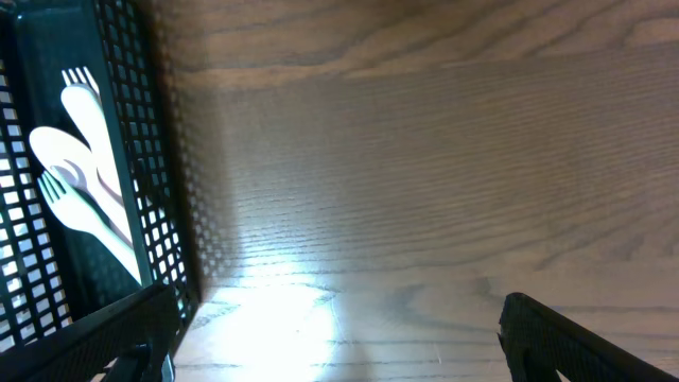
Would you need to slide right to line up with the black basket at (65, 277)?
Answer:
Nope
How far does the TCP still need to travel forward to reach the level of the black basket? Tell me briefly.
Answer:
153 mm forward.
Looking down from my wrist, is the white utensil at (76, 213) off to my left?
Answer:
Yep
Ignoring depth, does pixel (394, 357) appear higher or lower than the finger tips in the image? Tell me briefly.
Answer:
In the image, pixel (394, 357) appears lower than the finger tips.
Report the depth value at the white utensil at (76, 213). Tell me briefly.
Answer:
It's roughly 261 mm from the lens.
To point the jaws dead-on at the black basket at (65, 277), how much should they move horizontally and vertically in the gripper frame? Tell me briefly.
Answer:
You'd move 226 mm left and 112 mm down.
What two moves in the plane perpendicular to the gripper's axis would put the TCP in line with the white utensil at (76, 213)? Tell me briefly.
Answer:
Move 200 mm left and 54 mm down.
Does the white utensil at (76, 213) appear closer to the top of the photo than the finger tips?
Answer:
Yep.
